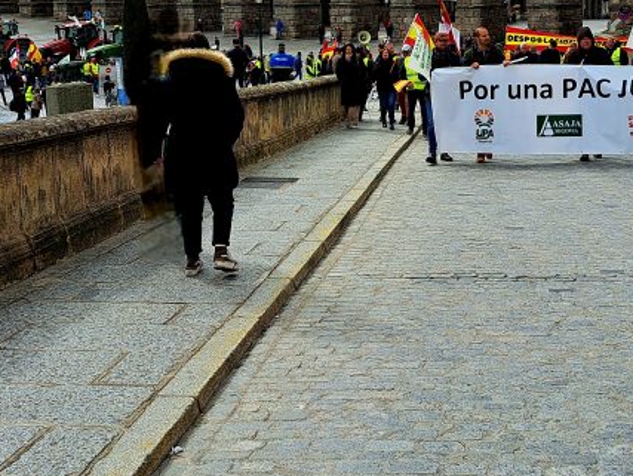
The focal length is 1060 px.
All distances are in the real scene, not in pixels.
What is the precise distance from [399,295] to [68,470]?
3.35 metres

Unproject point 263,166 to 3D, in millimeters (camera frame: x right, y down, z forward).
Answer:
(-682, -924, 13622)

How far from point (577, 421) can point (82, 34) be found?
43746 millimetres

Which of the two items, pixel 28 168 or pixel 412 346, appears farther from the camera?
pixel 28 168

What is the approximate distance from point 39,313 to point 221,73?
1.93 m

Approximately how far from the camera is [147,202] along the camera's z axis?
913 centimetres

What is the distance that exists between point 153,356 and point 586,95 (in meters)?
9.34

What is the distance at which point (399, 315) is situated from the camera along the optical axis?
6654 millimetres

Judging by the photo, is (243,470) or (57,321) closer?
(243,470)

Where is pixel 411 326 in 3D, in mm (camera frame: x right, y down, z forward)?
(570, 525, 6370)

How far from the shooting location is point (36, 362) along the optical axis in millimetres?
5531

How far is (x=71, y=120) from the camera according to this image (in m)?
8.15

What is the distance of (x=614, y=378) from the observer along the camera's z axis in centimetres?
529

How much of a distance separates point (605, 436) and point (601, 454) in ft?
0.64

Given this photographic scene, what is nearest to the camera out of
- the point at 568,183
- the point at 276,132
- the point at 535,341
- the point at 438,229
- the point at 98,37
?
the point at 535,341

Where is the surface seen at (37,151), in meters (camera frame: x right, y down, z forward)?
(-1.98, -0.62, 7.60)

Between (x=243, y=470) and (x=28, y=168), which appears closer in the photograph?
(x=243, y=470)

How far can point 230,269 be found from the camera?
285 inches

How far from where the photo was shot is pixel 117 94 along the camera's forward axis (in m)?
31.2

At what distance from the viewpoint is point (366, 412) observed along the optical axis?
4990mm

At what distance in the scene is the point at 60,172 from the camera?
7.96 m

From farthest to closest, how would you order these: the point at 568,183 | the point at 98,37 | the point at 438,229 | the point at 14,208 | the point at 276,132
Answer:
the point at 98,37, the point at 276,132, the point at 568,183, the point at 438,229, the point at 14,208

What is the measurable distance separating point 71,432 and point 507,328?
273 cm
